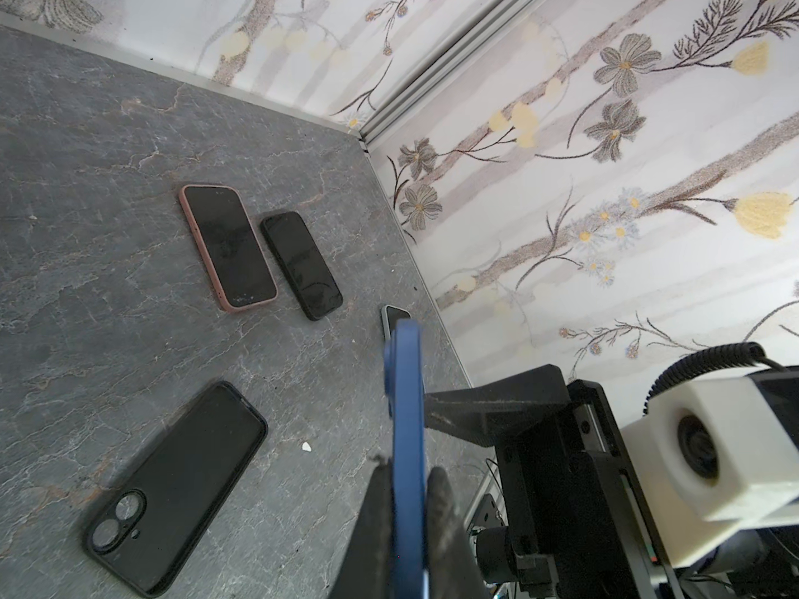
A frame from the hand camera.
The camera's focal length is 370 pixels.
Compared to 0.2 m, is the phone case wider? Nope
Distance of the phone case from the lens? Tell me briefly. The depth is 0.313 m.
